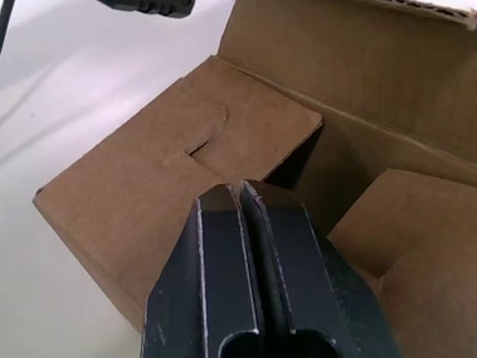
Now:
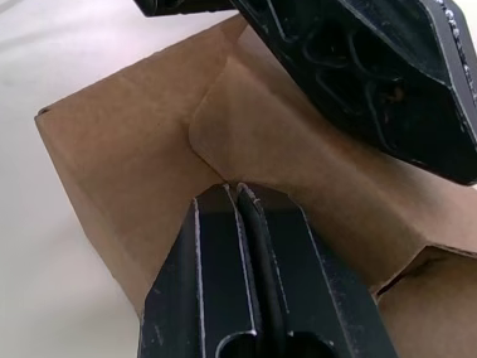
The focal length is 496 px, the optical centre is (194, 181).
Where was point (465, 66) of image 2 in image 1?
moved
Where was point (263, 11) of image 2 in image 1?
moved
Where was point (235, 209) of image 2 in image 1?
on the gripper
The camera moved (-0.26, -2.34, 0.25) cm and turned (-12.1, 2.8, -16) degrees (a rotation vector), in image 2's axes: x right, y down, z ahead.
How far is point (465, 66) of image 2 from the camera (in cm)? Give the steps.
Match in image 1: it moved, so can't triangulate
Depth ≈ 8.4 cm
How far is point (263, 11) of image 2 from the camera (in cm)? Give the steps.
Match in image 1: it moved, so can't triangulate
Depth ≈ 9.6 cm
